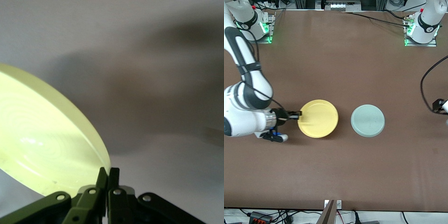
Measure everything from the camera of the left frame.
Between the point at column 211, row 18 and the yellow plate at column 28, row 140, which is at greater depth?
the yellow plate at column 28, row 140
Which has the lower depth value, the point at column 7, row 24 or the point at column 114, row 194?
the point at column 114, row 194
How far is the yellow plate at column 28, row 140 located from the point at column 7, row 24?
around 21.8cm
